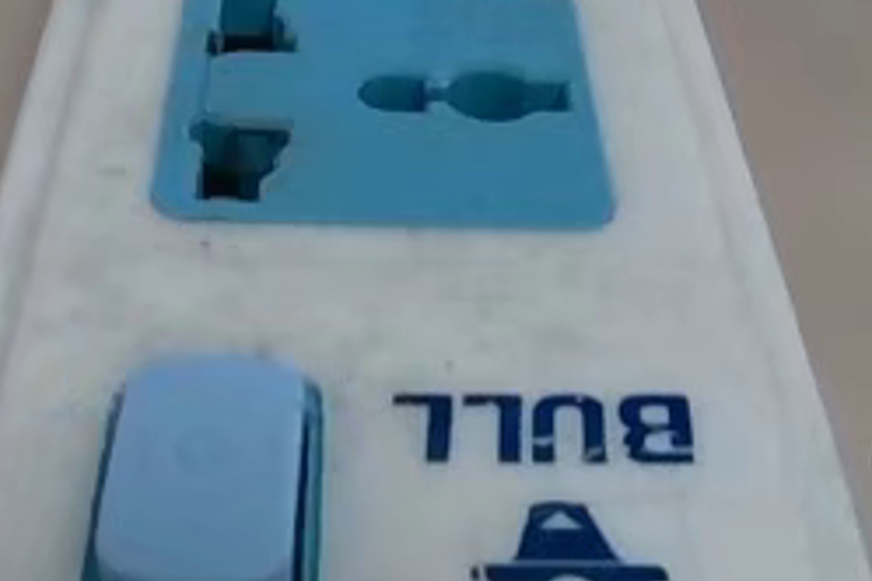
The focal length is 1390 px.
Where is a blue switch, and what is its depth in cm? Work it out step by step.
Location: (204, 484)
Edge pixels: (103, 489), (309, 505)
Span in the image = √((309 − 103)² + (505 − 489)²) = 207 px
Real span ≈ 1.1 cm
Depth = focal length × real span ÷ span in the image = 1390 × 1.1 ÷ 207 = 7.4 cm
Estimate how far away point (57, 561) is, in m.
0.074
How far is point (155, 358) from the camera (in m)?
0.086
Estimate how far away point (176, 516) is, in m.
0.073
